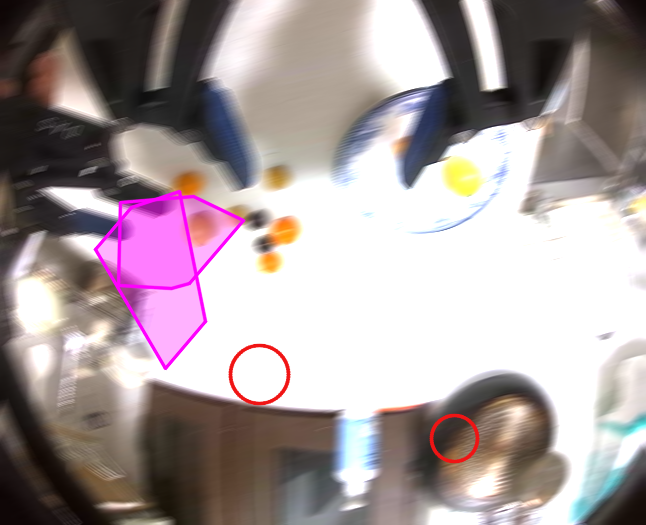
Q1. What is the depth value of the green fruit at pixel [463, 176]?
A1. I'd say 22.5 cm.

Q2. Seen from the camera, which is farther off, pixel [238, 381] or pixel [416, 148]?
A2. Pixel [238, 381], I'd say.

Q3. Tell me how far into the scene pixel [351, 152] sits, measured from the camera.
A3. Around 24.2 cm.

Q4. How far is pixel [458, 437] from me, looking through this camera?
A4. I'd estimate 21.7 cm.

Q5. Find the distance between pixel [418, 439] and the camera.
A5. 31.0 cm, roughly.

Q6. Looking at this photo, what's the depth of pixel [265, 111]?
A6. Close to 21.2 cm.

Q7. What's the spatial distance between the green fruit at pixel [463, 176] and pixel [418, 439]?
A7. They're about 40.8 cm apart.

